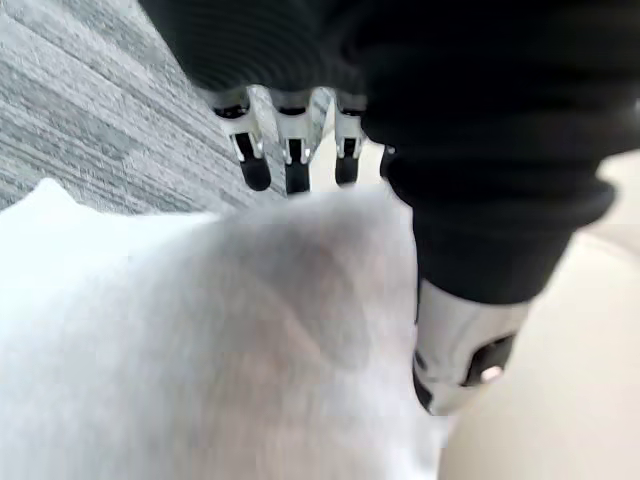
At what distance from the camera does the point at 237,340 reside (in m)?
0.116

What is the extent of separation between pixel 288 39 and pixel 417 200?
43 mm

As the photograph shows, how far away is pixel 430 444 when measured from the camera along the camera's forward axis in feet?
0.327

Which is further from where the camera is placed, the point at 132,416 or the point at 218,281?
the point at 218,281

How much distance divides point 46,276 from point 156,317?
89 mm

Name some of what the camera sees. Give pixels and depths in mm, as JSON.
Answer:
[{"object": "cushion", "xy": [199, 340], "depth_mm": 110}]

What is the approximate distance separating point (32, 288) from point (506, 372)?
0.230 meters

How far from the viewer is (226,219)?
0.500 ft

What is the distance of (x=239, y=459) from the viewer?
0.098 m

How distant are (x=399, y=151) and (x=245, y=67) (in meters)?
0.047

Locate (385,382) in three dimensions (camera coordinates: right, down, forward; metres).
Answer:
(0.021, 0.049, 0.109)

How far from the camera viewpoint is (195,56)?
7.8 cm

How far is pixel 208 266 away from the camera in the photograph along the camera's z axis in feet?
0.457

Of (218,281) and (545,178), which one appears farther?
(218,281)

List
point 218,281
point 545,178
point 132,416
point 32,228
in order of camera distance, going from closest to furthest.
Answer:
point 545,178
point 132,416
point 218,281
point 32,228

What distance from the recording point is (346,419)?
0.335 ft

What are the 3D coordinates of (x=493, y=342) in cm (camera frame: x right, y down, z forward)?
(3.9, 2.2, 7.1)

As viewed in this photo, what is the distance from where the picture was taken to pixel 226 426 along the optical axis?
0.332 feet
